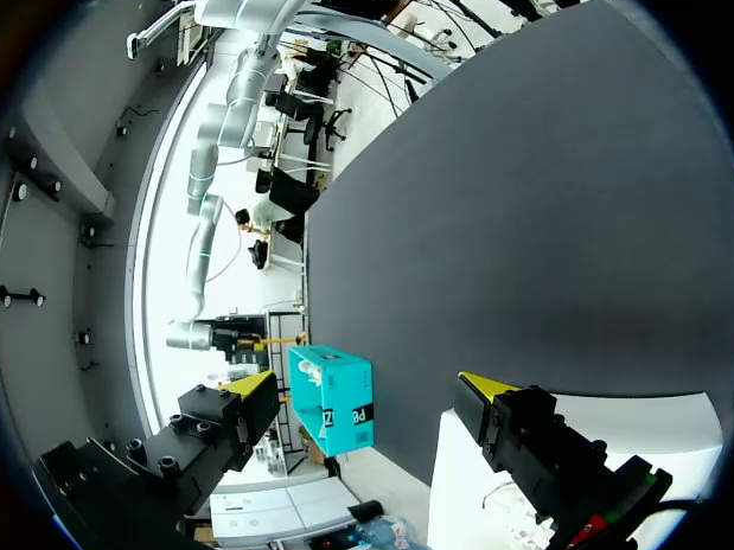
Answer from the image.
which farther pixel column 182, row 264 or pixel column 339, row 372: Pixel column 182, row 264
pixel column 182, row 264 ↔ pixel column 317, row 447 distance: 3.1 meters
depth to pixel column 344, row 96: 3.0 meters
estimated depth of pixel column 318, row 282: 1.1 meters
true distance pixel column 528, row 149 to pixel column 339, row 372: 0.7 meters
